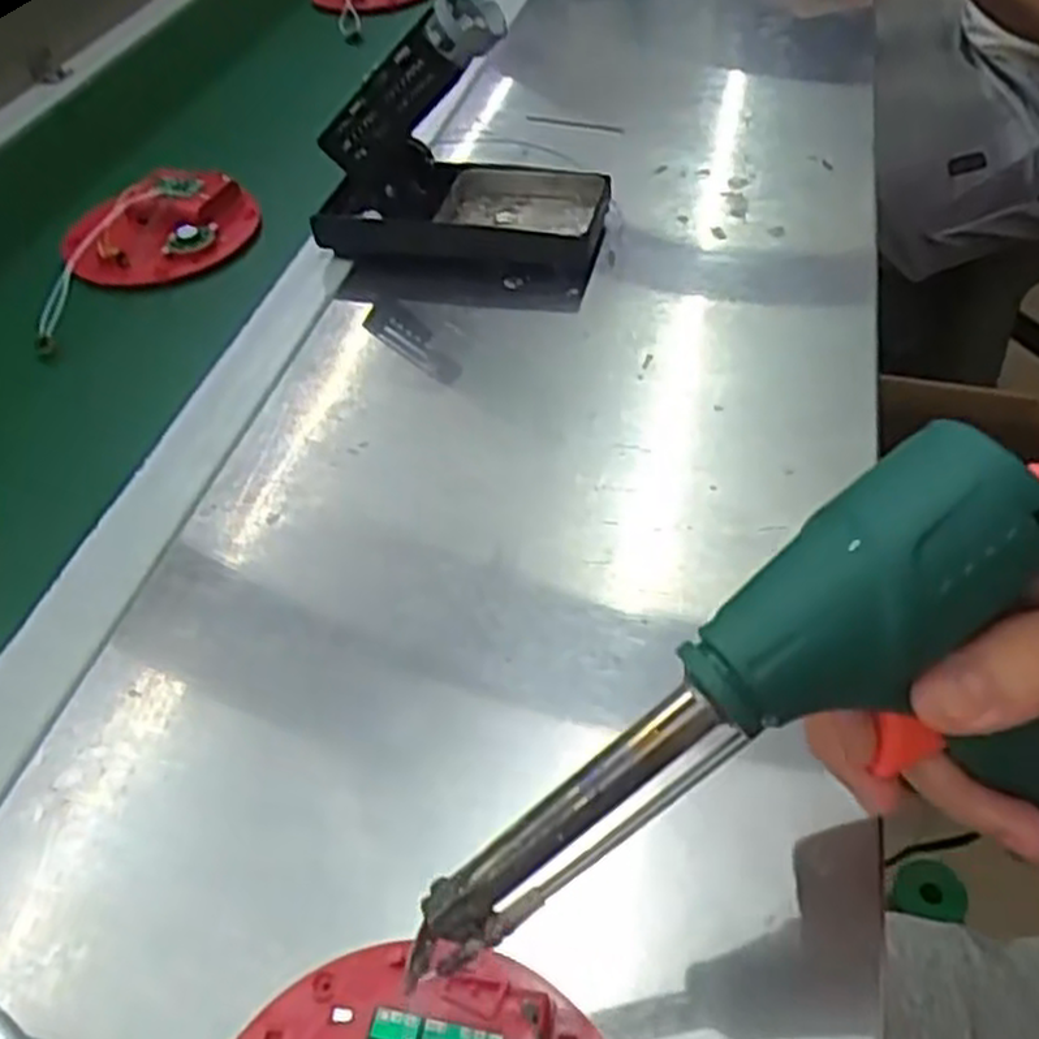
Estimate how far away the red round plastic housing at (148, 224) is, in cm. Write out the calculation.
Edge pixels: (81, 281), (242, 186)
Real span ~ 12.2 cm
Span in pixels = sqrt((242 - 81)**2 + (281 - 186)**2) = 187 px
Focal length ~ 960 px
Depth = focal length * real span / span in pixels = 960 * 12.2 / 187 = 62.6 cm
